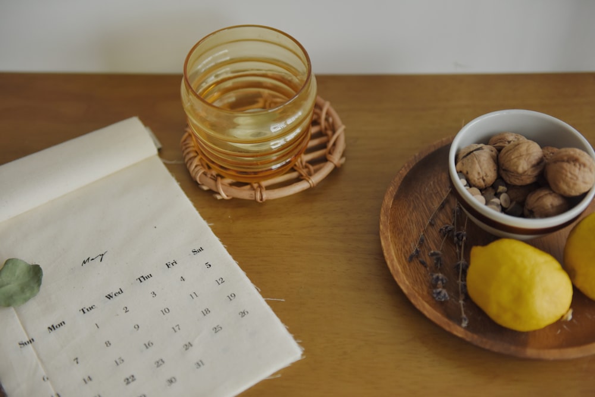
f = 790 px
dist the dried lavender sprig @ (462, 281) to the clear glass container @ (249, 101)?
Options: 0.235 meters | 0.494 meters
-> 0.235 meters
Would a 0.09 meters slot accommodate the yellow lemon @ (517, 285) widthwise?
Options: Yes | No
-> Yes
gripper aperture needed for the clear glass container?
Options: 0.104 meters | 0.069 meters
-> 0.104 meters
